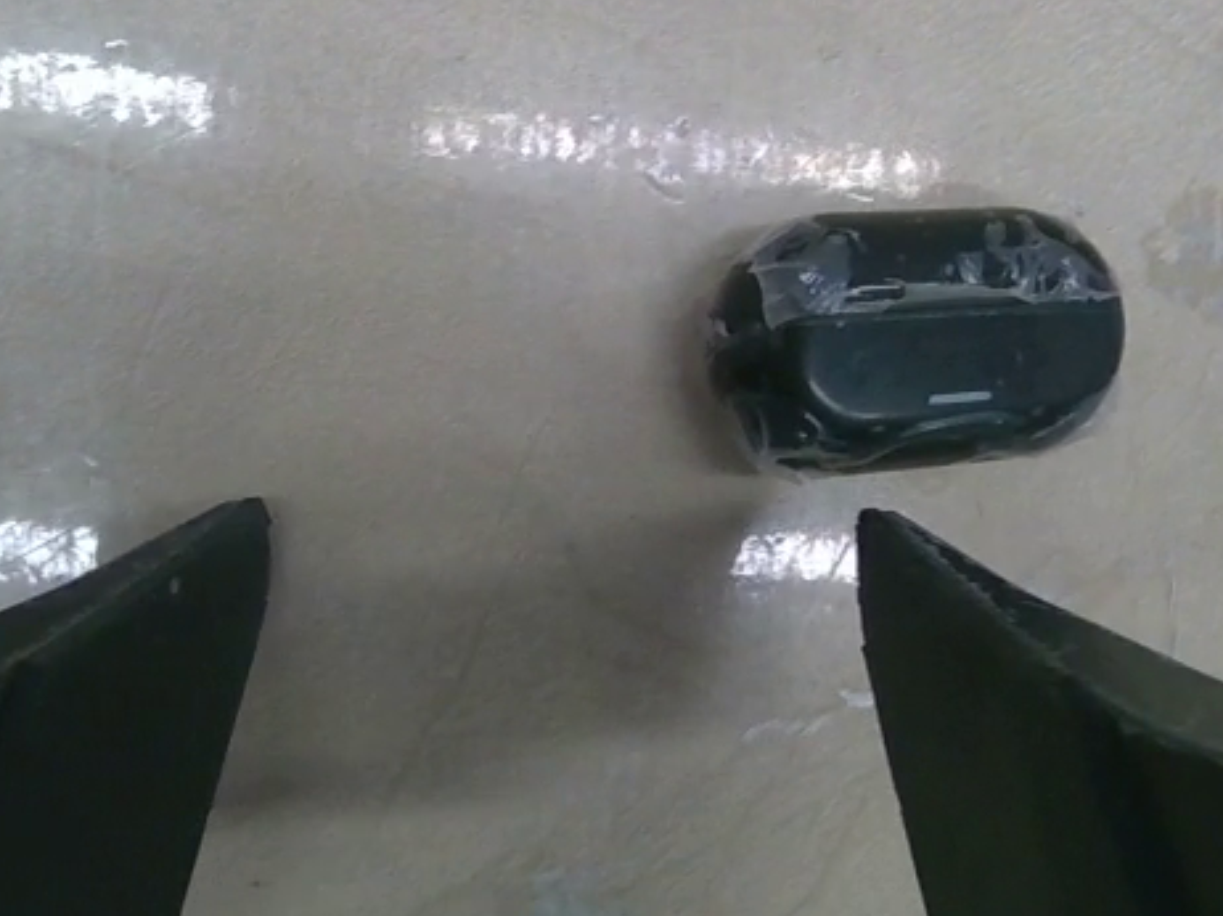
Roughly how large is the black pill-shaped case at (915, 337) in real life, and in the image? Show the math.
True span ~ 6.3 cm
Edges: (710, 353), (1122, 321)
Span in pixels = sqrt((1122 - 710)**2 + (353 - 321)**2) = 413 px
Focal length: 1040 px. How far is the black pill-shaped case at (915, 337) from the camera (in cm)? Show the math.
Depth = focal length * true span / span in pixels = 1040 * 6.3 / 413 = 15.9 cm
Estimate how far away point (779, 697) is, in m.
0.174
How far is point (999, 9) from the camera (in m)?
0.172
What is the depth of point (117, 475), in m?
0.147
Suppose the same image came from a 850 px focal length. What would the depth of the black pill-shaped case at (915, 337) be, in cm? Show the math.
Depth = focal length * true span / span in pixels = 850 * 6.3 / 413 = 13.0 cm
